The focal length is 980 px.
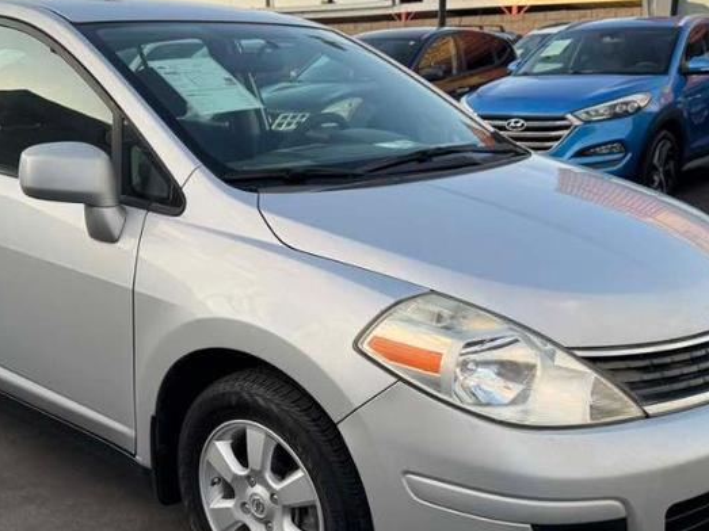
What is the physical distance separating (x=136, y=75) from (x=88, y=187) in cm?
48

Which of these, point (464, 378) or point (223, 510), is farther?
point (223, 510)

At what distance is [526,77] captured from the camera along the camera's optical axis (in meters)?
8.69

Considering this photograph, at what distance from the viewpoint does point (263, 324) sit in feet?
7.94

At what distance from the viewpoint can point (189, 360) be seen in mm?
2667

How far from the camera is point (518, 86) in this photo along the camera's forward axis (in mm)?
8326

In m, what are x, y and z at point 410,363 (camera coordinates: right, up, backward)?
(0.13, -0.22, -2.23)

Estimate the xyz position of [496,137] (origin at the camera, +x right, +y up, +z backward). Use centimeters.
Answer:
(53, 48, -376)

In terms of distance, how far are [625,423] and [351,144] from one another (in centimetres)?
137

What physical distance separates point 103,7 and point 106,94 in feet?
2.04

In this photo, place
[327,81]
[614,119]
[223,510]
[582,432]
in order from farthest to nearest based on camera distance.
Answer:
[614,119] → [327,81] → [223,510] → [582,432]

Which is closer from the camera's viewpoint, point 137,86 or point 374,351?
point 374,351

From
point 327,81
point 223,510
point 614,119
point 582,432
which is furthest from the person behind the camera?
point 614,119

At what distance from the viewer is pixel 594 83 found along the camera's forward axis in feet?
26.7

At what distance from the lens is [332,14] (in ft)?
158

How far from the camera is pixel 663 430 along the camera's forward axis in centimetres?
225

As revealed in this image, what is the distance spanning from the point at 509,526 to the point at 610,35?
25.4 feet

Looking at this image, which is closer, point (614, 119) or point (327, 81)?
point (327, 81)

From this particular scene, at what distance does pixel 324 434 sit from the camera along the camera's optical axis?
7.69 feet

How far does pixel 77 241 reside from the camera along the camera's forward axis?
2.91 metres

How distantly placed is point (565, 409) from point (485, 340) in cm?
23

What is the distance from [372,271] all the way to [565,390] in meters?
0.53

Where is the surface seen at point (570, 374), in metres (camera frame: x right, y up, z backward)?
(0.48, -0.25, -2.23)
